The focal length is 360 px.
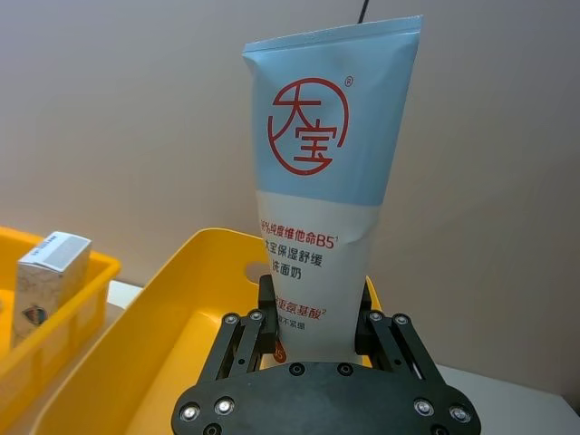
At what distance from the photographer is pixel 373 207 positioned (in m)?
0.133

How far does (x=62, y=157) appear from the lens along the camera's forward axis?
16.35 inches

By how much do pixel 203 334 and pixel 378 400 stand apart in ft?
1.128

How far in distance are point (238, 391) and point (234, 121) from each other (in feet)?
1.064

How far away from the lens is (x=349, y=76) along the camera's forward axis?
12.7cm

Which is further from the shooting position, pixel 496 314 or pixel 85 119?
pixel 496 314

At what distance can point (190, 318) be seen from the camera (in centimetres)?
42.4

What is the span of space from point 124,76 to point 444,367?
1.754ft

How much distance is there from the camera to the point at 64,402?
186 millimetres

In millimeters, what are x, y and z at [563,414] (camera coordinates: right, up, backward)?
(353, -257, -460)

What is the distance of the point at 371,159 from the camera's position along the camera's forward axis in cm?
13.0

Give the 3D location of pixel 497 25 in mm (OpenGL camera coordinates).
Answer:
(202, 188, -344)

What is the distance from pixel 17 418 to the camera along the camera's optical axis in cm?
26.9

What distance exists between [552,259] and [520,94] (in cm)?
20.1

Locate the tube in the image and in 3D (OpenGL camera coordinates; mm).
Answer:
(325, 181), at (13, 14, -134)

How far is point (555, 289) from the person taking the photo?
0.433 m

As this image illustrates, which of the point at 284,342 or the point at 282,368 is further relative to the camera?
the point at 284,342

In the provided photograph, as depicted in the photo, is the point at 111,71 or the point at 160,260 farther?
the point at 160,260
